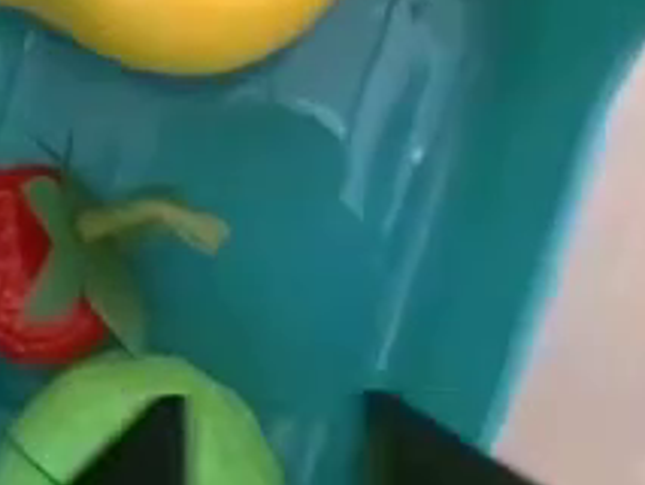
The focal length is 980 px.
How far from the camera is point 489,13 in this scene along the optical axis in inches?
6.69

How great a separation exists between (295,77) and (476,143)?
33 millimetres

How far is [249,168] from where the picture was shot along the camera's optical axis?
0.555ft

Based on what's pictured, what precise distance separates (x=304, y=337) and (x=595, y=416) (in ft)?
0.174

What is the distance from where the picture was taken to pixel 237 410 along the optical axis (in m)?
0.144

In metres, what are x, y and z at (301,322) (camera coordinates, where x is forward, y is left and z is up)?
(0.171, 0.004, -0.014)

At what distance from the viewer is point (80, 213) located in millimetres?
153

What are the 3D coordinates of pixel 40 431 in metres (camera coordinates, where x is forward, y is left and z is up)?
(0.131, 0.039, -0.026)

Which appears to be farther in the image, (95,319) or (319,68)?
(319,68)

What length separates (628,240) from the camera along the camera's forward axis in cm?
18.0

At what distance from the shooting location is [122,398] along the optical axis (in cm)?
13.4

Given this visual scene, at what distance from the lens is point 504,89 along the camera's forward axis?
17.0 centimetres

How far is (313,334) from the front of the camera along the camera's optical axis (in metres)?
0.172

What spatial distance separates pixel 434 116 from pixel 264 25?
50 mm

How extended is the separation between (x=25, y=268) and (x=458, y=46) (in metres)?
0.082

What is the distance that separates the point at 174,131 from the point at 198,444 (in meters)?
0.058

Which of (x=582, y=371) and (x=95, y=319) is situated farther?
(x=582, y=371)

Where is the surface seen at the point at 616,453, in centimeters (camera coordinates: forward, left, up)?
(18.1, -5.0, -3.7)

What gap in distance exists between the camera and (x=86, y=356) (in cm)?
14.6

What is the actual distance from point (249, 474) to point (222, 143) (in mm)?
59
